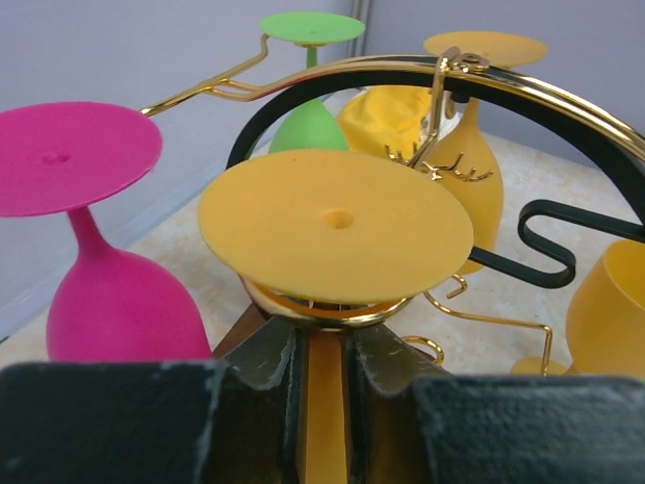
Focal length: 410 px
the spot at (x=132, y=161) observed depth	5.9 inches.
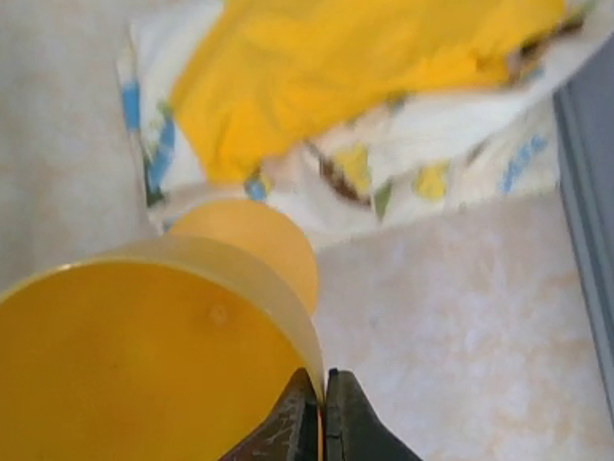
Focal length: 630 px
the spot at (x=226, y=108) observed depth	15.5 inches.
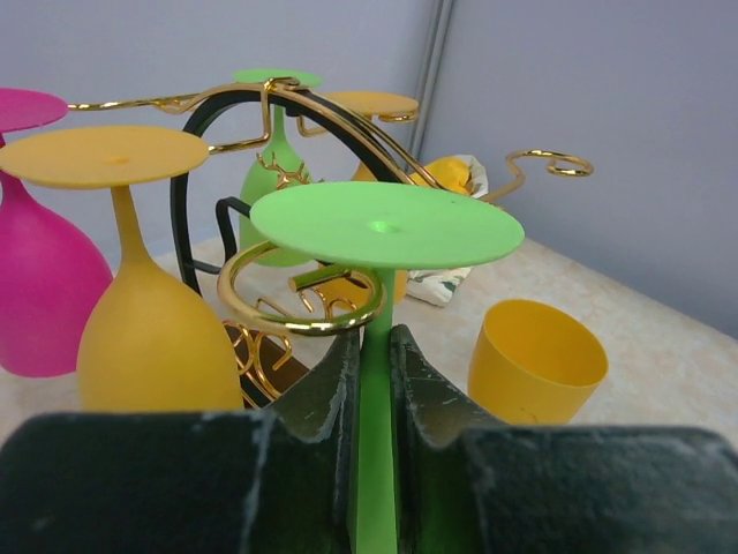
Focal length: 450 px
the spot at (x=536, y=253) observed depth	29.2 inches.
